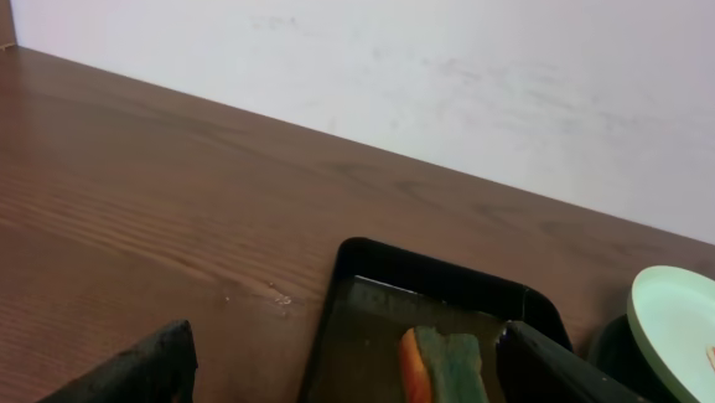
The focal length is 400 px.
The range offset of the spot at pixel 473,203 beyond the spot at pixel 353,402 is 28 centimeters.
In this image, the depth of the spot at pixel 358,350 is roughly 29 centimeters.
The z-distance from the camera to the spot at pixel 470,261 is 42 centimeters.
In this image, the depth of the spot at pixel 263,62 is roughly 55 centimeters.
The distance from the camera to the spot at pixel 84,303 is 26 centimeters.
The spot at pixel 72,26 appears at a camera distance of 55 centimeters.
